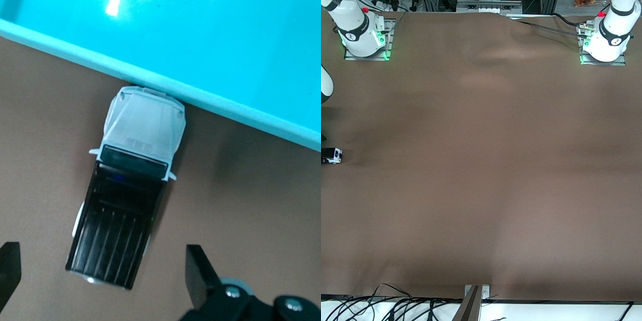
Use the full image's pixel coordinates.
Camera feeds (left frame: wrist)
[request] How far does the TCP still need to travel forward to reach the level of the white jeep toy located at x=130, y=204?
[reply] 0.7 cm.
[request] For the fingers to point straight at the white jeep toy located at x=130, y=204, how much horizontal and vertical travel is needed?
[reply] Right 1.4 cm and up 2.5 cm.
